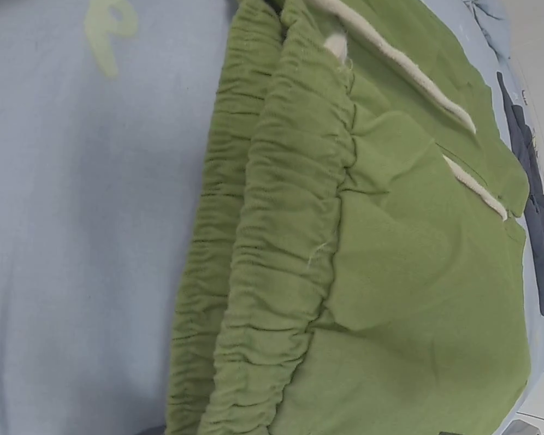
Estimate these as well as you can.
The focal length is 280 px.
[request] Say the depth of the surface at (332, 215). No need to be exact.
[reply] 9 cm
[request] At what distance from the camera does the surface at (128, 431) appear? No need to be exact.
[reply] 7 cm
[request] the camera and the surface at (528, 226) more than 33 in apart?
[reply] no
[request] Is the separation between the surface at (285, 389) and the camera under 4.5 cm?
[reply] no
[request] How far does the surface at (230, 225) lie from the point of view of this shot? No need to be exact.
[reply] 9 cm
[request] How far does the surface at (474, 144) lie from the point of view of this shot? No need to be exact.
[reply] 20 cm
